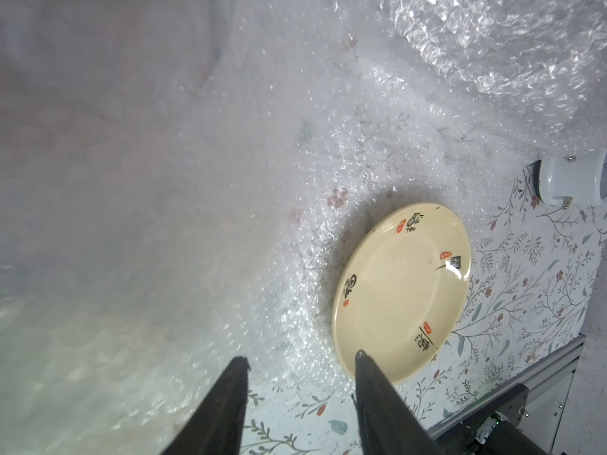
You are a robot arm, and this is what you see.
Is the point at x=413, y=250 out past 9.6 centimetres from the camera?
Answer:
Yes
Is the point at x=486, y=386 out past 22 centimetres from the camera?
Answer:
Yes
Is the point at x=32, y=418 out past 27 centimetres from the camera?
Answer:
No
